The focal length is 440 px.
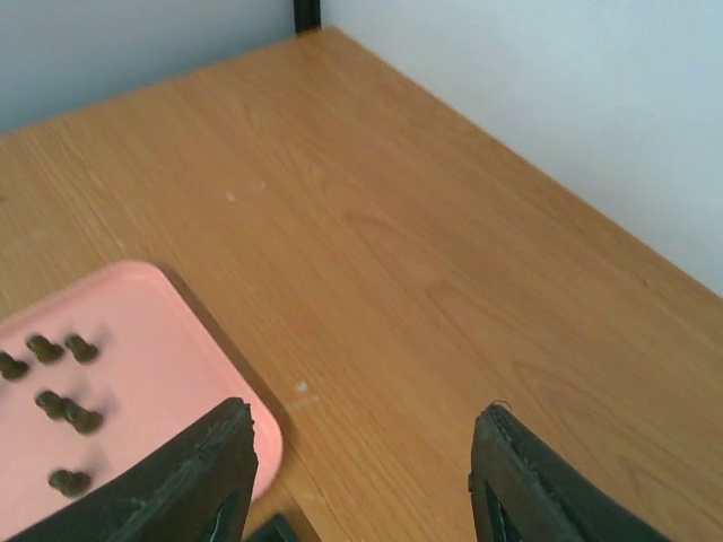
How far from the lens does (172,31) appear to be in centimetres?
55.6

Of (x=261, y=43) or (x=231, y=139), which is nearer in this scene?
(x=231, y=139)

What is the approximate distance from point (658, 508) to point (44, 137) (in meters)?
0.64

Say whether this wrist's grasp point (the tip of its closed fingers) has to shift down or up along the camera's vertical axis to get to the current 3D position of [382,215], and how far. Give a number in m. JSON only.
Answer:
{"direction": "up", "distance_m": 0.087}

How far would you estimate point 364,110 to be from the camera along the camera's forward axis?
522 mm

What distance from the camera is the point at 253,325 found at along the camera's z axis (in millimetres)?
353

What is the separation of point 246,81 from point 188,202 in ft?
0.68

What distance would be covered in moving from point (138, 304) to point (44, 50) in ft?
1.14

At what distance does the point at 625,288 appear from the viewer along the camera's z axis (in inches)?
15.39

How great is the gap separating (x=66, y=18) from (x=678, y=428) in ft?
2.29

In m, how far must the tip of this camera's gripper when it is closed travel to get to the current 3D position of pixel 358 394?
0.24

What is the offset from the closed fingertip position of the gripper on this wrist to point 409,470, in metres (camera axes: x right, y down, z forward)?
(0.031, 0.101, 0.201)

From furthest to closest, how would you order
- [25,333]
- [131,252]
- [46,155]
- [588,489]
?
[46,155] > [131,252] > [25,333] > [588,489]

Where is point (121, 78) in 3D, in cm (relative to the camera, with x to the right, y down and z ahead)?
(-30.4, -24.2, 55.2)

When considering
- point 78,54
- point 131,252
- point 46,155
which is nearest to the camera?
point 131,252

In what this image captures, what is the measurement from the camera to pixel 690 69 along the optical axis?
327mm

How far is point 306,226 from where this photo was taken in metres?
0.41

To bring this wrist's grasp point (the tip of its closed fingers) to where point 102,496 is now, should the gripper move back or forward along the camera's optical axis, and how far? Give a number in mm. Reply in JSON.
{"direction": "back", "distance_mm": 42}

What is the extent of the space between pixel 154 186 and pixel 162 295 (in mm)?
133

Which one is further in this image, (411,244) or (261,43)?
(261,43)

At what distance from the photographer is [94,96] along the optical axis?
0.55 m

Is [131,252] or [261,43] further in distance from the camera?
[261,43]

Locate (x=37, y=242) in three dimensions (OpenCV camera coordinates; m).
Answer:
(-0.287, -0.025, 0.387)

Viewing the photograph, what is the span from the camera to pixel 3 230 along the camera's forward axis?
0.39m

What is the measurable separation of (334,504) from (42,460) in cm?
19.2

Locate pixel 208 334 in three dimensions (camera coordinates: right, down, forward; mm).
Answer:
(-116, 49, 333)

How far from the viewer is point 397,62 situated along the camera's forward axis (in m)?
0.57
